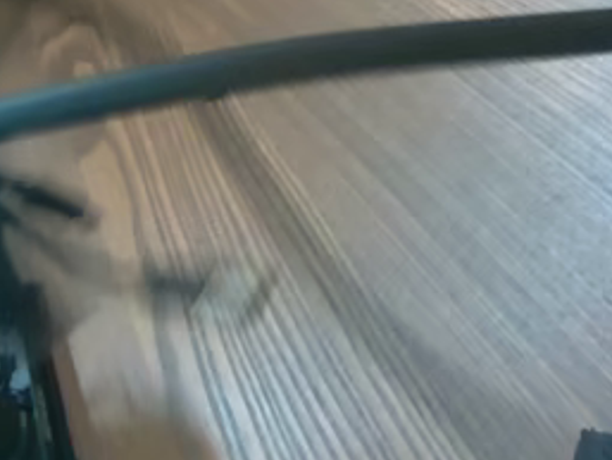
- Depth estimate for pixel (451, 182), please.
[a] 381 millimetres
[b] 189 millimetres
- [a]
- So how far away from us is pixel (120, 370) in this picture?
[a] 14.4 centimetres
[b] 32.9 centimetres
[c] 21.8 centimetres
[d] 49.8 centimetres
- [d]
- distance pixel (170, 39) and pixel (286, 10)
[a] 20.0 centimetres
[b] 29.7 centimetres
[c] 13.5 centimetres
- [c]
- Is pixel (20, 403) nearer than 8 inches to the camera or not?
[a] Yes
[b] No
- [b]
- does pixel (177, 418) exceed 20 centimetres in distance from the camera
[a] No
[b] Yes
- [b]
